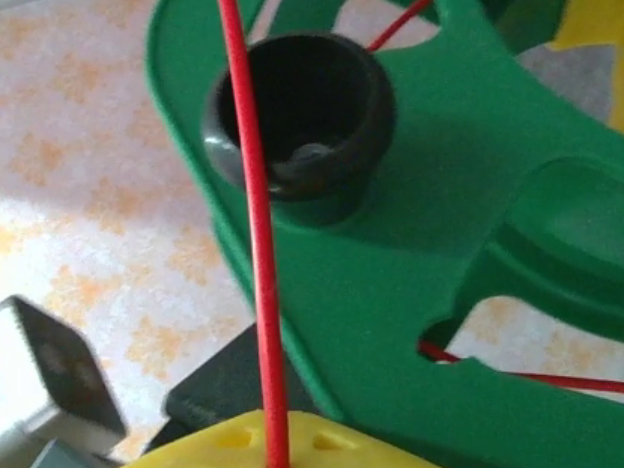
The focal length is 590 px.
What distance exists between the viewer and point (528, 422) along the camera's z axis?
8.9cm

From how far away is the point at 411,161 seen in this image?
11.0cm

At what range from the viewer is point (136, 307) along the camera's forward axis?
0.548 metres

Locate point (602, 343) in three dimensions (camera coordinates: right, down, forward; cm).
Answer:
(28.3, 10.7, 58.4)

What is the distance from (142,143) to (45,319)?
429 mm

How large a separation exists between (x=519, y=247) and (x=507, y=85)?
0.177 ft

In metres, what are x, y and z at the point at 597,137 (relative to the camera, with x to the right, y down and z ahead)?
(0.054, -0.018, 0.112)

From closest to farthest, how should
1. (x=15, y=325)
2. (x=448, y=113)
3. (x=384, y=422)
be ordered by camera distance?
(x=384, y=422)
(x=448, y=113)
(x=15, y=325)

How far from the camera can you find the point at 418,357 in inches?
3.74

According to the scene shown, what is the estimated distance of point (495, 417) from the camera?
0.295 feet

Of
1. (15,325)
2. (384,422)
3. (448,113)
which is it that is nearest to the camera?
(384,422)

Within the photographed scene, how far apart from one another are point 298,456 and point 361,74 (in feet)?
0.182

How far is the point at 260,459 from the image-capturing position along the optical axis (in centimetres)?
7.5

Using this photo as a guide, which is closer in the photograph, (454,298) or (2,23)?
(454,298)

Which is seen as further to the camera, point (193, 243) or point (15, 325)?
point (193, 243)

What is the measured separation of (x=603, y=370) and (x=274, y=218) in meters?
0.572

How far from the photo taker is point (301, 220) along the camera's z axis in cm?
10.0

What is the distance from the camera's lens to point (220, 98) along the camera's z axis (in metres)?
0.090

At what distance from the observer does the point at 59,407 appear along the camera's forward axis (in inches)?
5.78

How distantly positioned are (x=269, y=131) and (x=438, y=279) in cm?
3.8

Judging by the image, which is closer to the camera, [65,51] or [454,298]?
[454,298]

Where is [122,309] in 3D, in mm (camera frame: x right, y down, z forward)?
(-178, 71, 547)

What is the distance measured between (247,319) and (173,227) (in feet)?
0.374
